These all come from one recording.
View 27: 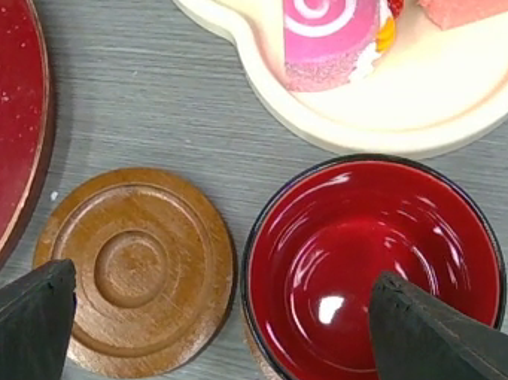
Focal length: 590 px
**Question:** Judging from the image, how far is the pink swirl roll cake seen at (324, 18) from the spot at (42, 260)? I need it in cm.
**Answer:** 19.0cm

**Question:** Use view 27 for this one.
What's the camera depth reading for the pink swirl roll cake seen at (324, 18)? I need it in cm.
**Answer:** 28.5cm

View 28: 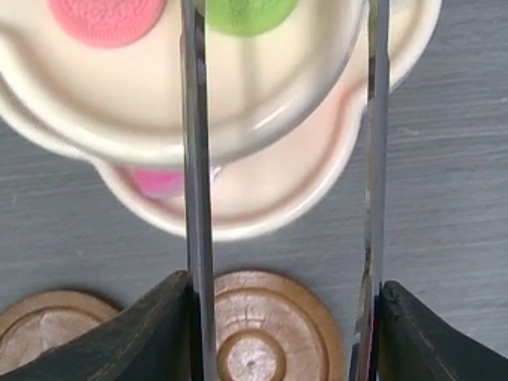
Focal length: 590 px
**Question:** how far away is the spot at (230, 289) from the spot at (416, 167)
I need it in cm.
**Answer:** 13.1cm

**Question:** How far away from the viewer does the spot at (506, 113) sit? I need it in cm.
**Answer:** 34.1cm

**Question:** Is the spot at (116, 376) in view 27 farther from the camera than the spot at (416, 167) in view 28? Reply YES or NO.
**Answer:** NO

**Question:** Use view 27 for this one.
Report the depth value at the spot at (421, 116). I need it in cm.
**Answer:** 29.7cm

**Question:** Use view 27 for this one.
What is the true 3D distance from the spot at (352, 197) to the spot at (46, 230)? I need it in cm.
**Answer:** 16.5cm

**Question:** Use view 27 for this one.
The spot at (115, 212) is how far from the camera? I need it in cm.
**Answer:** 30.7cm

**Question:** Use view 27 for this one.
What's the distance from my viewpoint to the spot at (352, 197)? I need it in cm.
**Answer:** 24.3cm

